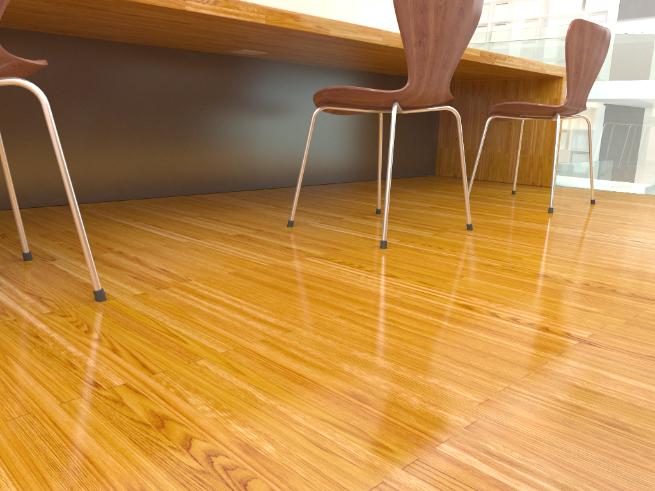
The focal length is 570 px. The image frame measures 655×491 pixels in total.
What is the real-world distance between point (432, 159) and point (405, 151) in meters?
0.27

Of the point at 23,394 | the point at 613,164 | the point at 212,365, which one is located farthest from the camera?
the point at 613,164

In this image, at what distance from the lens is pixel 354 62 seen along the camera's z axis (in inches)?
96.1

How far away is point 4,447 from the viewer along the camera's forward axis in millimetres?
539

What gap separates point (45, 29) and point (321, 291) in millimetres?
1332

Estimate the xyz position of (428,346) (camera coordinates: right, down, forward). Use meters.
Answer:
(0.15, 0.14, 0.82)

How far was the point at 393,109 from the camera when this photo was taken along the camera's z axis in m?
1.43

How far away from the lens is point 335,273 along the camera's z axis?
1.19 metres

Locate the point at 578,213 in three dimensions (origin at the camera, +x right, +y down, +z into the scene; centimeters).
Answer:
(93, -12, 211)

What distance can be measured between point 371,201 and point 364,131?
811 millimetres

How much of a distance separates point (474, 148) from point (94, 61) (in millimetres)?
2108

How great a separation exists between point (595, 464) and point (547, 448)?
0.15 feet

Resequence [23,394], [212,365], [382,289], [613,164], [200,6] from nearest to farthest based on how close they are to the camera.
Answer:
[23,394], [212,365], [382,289], [200,6], [613,164]

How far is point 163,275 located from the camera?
1.13 m

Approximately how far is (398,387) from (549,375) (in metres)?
0.21

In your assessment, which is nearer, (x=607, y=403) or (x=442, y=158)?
(x=607, y=403)

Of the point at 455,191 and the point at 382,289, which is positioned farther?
the point at 455,191

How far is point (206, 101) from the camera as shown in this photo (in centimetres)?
227

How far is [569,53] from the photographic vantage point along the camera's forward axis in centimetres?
203

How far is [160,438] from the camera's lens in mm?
562

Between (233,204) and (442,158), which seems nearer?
(233,204)

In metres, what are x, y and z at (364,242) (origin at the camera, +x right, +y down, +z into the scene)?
(0.10, -0.01, 1.50)

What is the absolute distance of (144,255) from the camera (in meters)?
1.29
